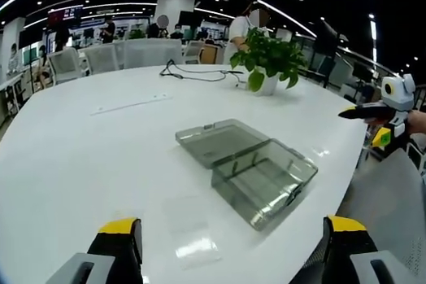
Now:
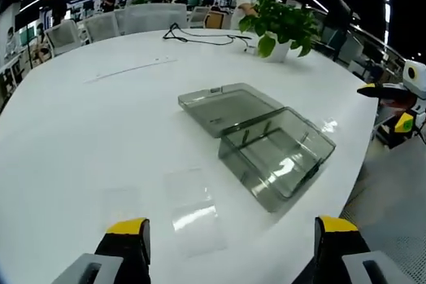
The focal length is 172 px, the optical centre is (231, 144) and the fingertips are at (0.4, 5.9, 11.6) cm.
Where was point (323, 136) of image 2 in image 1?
[306, 161]
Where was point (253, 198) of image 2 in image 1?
[242, 219]
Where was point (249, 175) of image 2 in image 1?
[238, 200]
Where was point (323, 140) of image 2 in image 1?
[306, 165]
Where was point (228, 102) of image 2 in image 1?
[220, 137]
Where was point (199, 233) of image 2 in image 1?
[194, 250]
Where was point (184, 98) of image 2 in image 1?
[180, 134]
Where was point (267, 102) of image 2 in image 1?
[254, 135]
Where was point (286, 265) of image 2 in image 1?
[275, 276]
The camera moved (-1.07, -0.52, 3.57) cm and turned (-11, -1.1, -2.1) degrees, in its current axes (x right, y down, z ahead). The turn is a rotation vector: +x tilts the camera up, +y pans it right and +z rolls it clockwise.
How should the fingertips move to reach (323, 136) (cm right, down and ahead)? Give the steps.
In image 1: (306, 161)
Lens distortion: too large to triangulate
Estimated depth ≈ 26.3 cm
Right of the camera ≈ 15.6 cm
Down from the camera ≈ -1.4 cm
From the fingertips = (right, down, depth) - fingertips = (15.6, -1.4, 26.3) - (0.4, 5.9, 11.6) = (15.2, -7.3, 14.7) cm
Would closing now pinch that exact spot? no
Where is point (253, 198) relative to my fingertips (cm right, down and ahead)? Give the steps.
In image 1: (242, 219)
Lens distortion: too large to triangulate
Estimated depth ≈ 21.0 cm
Right of the camera ≈ 2.8 cm
Down from the camera ≈ 6.8 cm
From the fingertips = (right, down, depth) - fingertips = (2.8, 6.8, 21.0) - (0.4, 5.9, 11.6) = (2.4, 0.9, 9.4) cm
Would closing now pinch that exact spot? no
